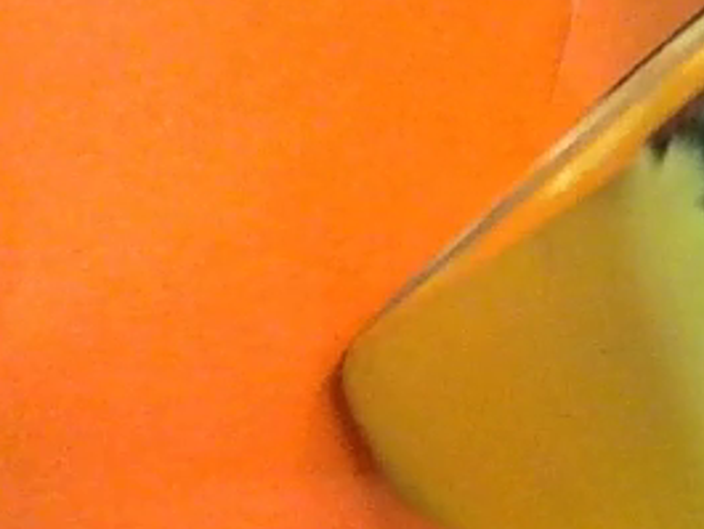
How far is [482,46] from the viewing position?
3.62 inches

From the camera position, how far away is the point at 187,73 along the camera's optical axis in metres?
0.08

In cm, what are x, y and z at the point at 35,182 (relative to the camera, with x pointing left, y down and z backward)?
(2.1, -0.5, -7.2)

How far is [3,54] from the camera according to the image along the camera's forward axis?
2.81 inches

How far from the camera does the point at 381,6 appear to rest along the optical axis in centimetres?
8.7

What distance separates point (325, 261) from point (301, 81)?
1.4 centimetres

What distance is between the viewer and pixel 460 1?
9.1 centimetres

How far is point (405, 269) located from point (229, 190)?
0.055ft

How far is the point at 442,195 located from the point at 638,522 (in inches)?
1.51

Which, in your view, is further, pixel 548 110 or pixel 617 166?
pixel 548 110

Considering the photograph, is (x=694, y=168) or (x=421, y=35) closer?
(x=694, y=168)

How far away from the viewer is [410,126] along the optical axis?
0.09m

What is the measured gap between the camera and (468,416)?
0.07 meters

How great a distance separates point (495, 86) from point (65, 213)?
39 millimetres

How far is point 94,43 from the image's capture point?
7.4 centimetres

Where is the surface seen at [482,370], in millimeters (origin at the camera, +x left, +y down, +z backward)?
(-8, 7, -66)

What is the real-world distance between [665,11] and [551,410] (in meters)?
0.06

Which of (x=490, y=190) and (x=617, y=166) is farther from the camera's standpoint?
(x=490, y=190)

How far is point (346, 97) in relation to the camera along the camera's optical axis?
3.35 inches

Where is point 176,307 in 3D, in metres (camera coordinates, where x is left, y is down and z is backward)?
(0.013, 0.003, -0.077)
